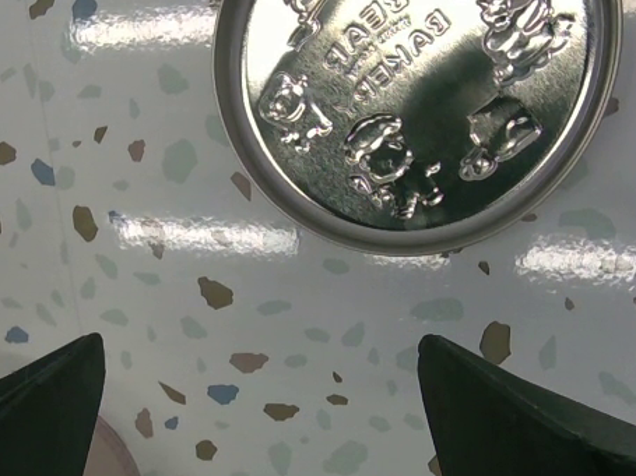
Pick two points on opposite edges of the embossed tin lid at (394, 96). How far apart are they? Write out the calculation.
Real size ≈ 14.0 cm
Edge pixels: (217, 96), (608, 96)
Apparent size = 608 - 217 = 391 px
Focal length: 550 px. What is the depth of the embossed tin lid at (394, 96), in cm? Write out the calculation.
Depth = focal length * real size / apparent size = 550 * 14.0 / 391 = 19.7 cm
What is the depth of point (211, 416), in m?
0.297
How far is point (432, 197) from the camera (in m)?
0.213
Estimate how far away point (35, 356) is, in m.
0.328
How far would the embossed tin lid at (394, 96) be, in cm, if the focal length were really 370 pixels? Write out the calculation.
Depth = focal length * real size / apparent size = 370 * 14.0 / 391 = 13.2 cm
